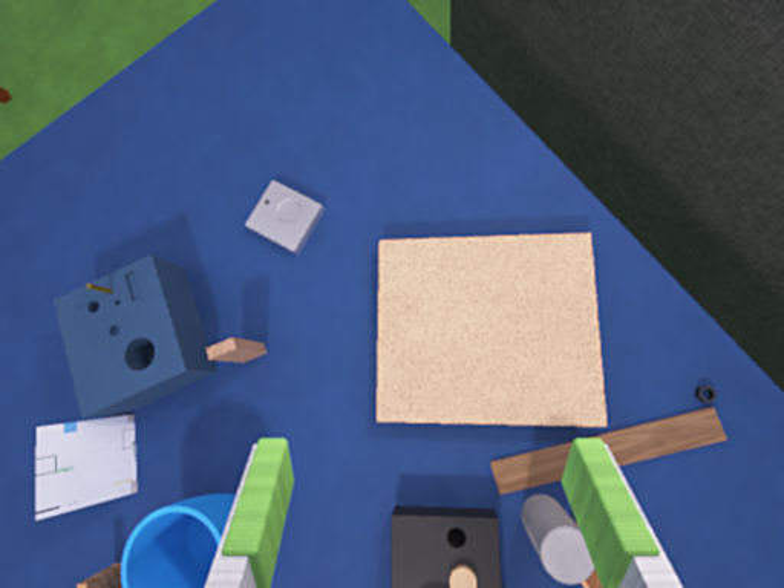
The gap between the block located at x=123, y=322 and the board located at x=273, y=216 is 3 in.
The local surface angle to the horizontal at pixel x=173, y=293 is 90 deg.
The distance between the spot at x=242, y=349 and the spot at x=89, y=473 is 7 in.
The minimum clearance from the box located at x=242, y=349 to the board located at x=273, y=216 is 4 in.
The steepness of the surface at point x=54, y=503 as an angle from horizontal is 65 deg.
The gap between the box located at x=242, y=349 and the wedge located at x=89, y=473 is 5 in.
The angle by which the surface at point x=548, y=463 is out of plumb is 90 deg.
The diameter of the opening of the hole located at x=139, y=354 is 1 in.
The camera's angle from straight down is 14 deg.
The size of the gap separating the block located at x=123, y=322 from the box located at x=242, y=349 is 1 in.
